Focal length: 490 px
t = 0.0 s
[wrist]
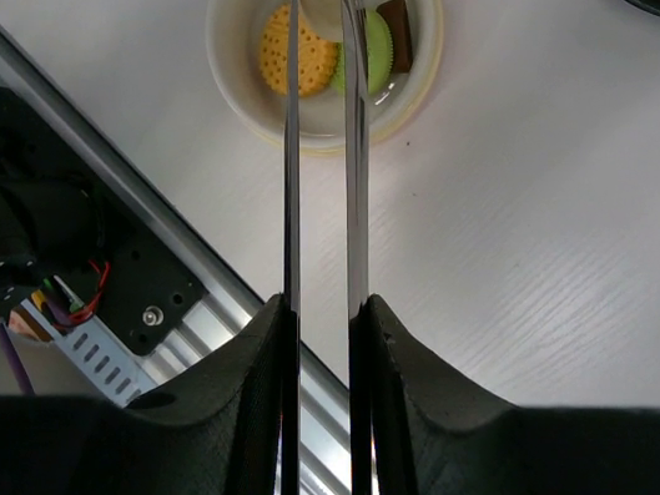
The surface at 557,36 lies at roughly 25 cm from the camera.
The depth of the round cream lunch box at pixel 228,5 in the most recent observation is 24 cm.
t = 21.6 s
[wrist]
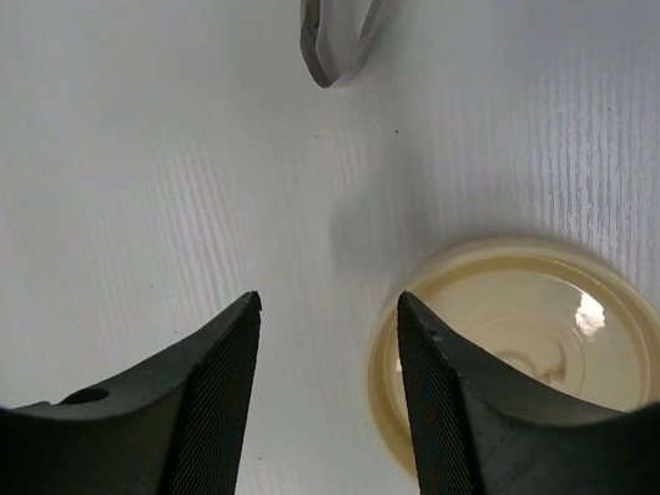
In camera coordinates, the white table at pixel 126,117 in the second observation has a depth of 22 cm.
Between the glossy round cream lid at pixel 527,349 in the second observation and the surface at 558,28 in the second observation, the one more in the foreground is the surface at 558,28 in the second observation.
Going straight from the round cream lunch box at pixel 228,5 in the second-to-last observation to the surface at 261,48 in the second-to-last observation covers 3 cm.
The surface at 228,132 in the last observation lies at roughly 20 cm from the camera.
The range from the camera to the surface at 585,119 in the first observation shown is 25 cm.
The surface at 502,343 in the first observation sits 29 cm from the camera.
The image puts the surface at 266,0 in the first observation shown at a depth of 25 cm.
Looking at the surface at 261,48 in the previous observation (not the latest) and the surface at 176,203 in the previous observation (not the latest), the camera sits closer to the surface at 261,48 in the previous observation (not the latest).
